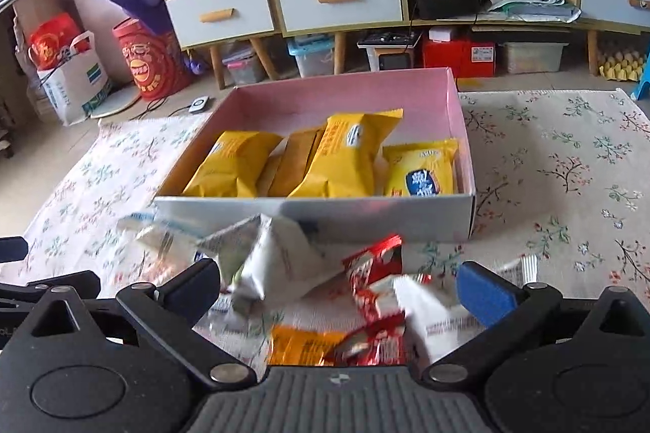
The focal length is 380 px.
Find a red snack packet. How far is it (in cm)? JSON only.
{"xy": [366, 267], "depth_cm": 22.1}
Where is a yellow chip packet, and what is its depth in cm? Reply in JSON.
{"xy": [232, 169], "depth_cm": 30.3}
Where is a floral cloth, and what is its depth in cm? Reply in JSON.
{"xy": [586, 203], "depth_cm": 26.4}
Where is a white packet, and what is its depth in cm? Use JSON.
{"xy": [438, 321], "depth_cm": 16.9}
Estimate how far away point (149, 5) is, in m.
1.127
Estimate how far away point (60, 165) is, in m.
1.186
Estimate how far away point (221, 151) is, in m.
0.316
